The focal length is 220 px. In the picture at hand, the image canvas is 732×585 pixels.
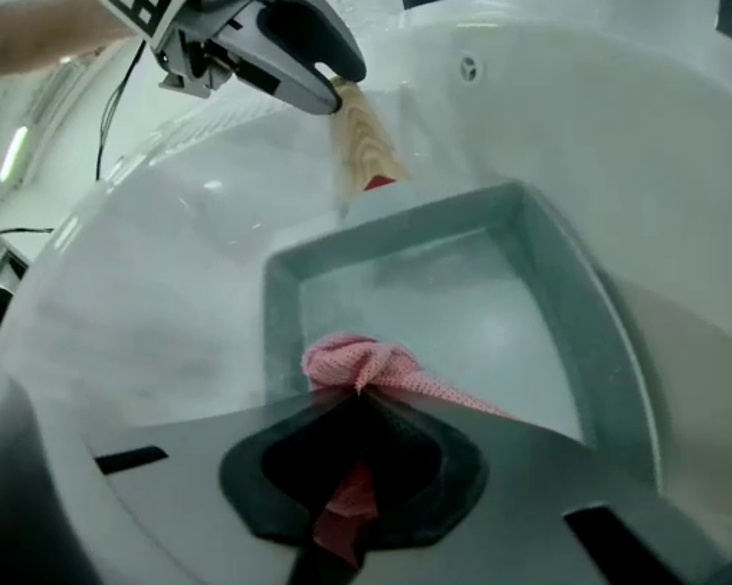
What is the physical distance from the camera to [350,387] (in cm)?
10.9

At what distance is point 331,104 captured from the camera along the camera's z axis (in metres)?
0.125

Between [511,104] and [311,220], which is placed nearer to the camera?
[511,104]

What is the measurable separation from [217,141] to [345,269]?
0.190 metres

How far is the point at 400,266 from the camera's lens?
0.135 m

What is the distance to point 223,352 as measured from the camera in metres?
0.166

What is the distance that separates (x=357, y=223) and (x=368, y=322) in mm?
58

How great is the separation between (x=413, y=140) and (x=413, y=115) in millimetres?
26

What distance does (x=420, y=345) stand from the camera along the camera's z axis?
117 mm

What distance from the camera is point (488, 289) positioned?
117 millimetres

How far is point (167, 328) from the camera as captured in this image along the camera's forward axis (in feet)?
0.548

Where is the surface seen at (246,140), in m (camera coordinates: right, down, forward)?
(-0.118, -0.149, 0.168)

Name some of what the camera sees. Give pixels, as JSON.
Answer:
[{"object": "pink mesh scrubber", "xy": [367, 361]}]

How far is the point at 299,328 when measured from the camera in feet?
0.449

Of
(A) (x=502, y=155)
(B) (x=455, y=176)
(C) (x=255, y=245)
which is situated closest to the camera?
(A) (x=502, y=155)

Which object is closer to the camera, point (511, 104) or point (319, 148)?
point (511, 104)

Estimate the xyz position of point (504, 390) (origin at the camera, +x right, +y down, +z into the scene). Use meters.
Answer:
(0.071, 0.051, 0.097)

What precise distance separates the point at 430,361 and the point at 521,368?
1.92 inches
